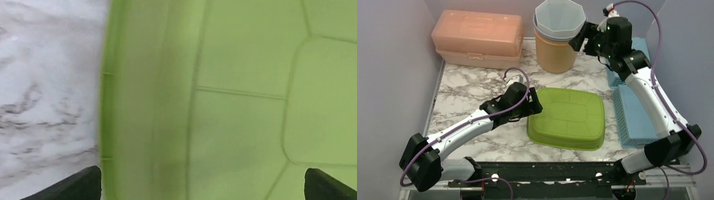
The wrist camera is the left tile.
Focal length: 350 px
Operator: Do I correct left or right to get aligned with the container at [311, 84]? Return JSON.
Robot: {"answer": "right"}
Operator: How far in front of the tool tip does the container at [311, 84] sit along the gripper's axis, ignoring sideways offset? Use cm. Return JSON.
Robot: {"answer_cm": 8.4}
